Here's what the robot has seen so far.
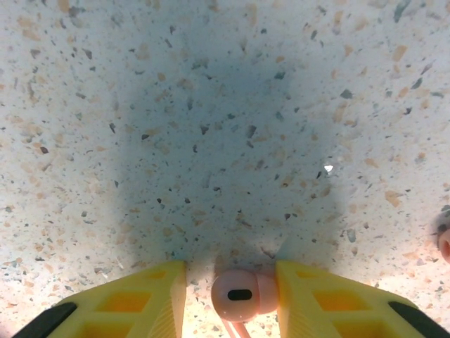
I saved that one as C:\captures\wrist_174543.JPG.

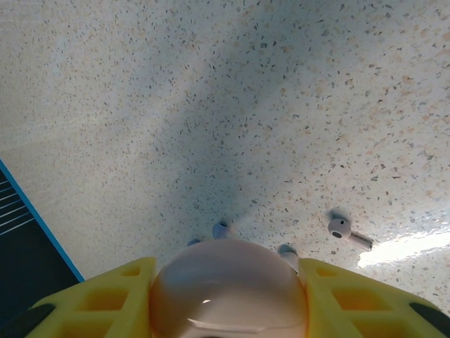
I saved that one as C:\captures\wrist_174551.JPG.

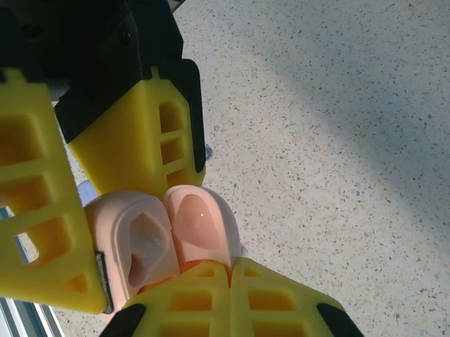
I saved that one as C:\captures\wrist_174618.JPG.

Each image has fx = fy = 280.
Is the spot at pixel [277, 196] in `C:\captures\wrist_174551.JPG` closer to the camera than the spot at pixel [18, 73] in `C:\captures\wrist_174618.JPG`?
No.
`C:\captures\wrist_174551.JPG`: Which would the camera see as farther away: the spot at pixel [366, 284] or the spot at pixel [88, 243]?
spot at pixel [88, 243]
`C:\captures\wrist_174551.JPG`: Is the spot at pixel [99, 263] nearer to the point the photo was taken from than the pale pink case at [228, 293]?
No.
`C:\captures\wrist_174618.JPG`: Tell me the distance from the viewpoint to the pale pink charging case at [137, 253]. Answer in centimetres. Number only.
7.8
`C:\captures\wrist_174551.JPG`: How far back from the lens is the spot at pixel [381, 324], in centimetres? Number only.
5.8
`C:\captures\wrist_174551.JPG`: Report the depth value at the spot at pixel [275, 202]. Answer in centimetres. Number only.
22.7
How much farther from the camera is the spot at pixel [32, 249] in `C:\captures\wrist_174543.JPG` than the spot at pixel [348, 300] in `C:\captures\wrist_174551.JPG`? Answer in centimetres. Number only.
2.1
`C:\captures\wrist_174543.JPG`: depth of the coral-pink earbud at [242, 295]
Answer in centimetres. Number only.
8.2
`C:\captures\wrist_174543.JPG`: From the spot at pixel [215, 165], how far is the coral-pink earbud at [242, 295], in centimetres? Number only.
4.0
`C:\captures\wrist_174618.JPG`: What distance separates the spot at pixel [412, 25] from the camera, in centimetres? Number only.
29.8
